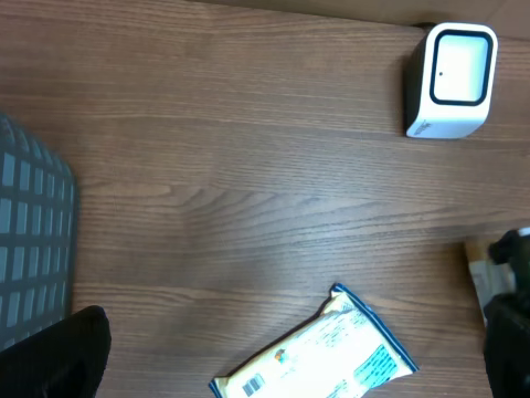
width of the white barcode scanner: 105 millimetres
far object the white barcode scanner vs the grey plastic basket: The white barcode scanner
